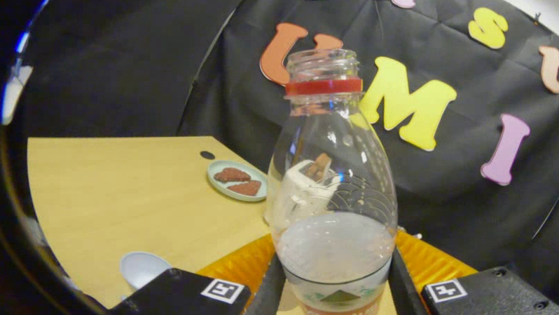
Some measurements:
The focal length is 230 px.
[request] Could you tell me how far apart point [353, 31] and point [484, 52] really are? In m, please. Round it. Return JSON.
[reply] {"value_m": 0.57}
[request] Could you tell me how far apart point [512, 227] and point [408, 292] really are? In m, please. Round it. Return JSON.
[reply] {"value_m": 0.99}
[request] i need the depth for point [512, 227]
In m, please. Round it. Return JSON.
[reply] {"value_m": 0.51}
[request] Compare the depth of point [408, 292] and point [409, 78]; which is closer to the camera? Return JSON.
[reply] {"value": "point [408, 292]"}
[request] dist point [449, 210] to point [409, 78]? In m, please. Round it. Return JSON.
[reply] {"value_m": 0.59}
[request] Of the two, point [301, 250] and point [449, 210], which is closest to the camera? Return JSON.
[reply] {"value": "point [301, 250]"}
